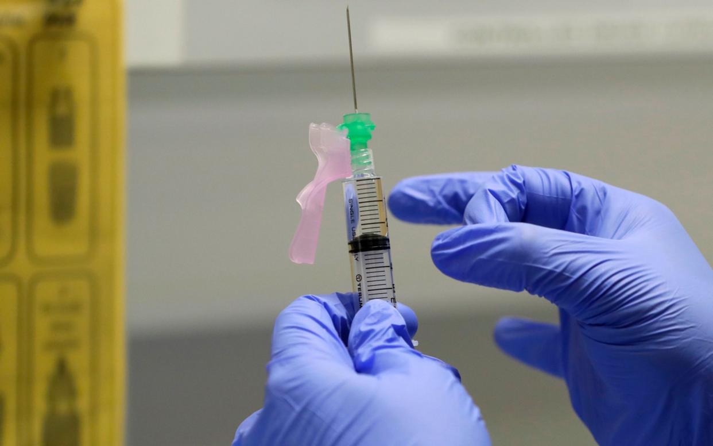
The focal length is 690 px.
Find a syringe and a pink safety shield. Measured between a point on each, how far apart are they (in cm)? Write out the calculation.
Syringe: pixel (367, 210), depth ≈ 17.9 cm
Pink safety shield: pixel (317, 188), depth ≈ 17.6 cm
Difference in the image plane ≈ 1.4 cm
Depth difference = 17.9 − 17.6 = 0.3 cm
Total distance = √(difference in the image plane² + depth difference²) = √(1.4² + 0.3²) = 1.4 cm
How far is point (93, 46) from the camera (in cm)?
10.6
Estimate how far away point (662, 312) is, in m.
0.176
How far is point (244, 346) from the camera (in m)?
0.244
